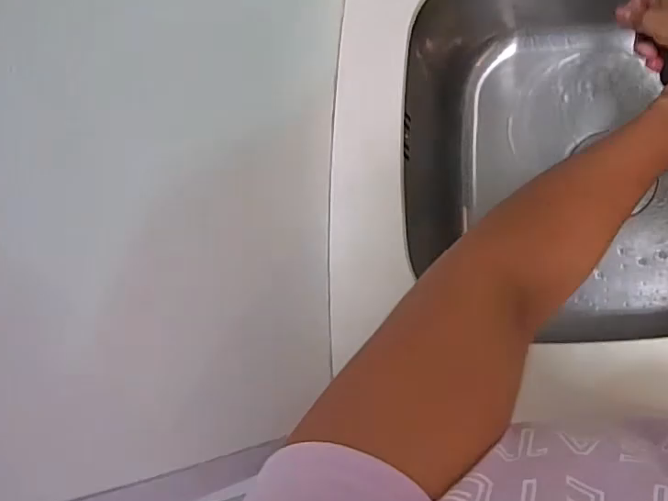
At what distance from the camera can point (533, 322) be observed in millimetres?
293

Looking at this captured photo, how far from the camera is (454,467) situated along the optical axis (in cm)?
21.6

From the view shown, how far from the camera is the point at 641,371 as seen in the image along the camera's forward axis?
37.8 centimetres

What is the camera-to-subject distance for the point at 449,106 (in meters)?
0.642

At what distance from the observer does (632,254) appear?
578mm

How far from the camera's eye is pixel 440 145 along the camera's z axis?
649 millimetres

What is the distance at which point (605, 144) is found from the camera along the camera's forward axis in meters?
0.336
